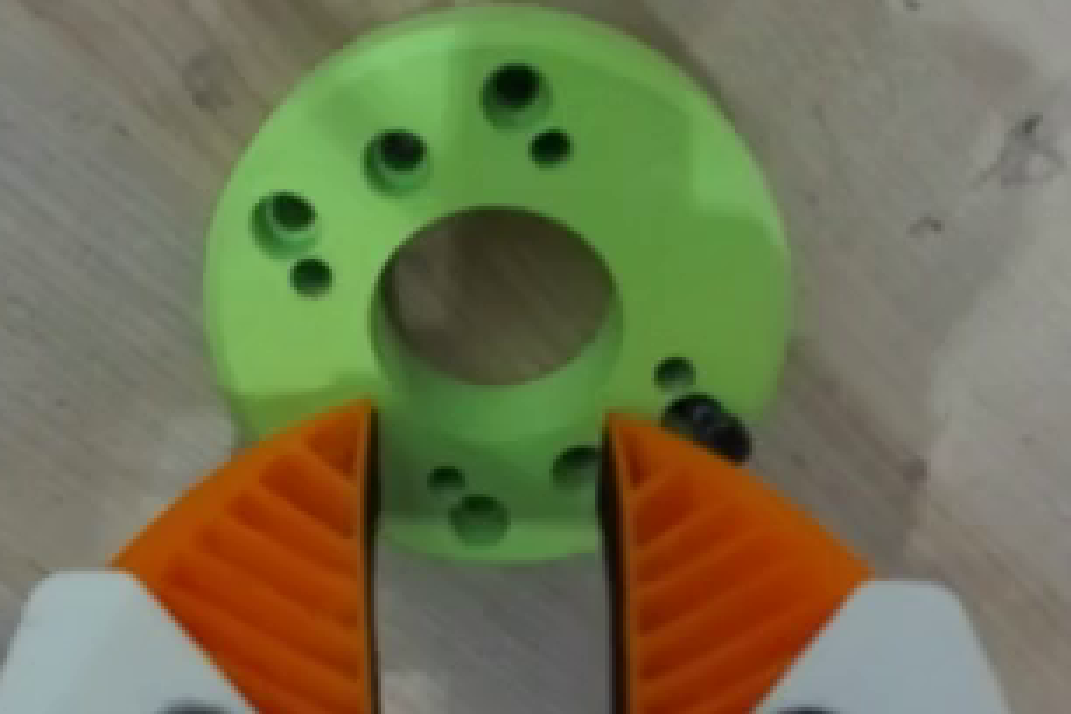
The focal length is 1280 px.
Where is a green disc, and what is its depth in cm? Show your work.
Pixel: (498, 106)
Edges: (335, 404), (709, 103)
Span in the image = sqrt((709 - 335)**2 + (404 - 103)**2) = 480 px
Real span ~ 7.3 cm
Distance from the camera = focal length * real span / span in the image = 1280 * 7.3 / 480 = 19.5 cm
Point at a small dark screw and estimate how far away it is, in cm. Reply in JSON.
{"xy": [701, 421], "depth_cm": 19.4}
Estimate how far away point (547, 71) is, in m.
0.19
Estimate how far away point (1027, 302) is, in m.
0.21
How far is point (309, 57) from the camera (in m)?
0.19
